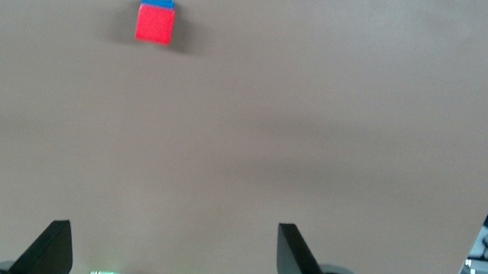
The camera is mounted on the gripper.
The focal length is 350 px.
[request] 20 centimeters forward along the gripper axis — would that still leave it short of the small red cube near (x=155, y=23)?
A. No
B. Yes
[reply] B
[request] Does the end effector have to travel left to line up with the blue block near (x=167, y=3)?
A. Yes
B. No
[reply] A
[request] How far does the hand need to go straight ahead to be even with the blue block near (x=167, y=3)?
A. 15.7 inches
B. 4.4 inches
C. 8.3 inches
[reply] A
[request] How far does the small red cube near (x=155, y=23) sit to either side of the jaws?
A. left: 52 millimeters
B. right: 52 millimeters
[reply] A
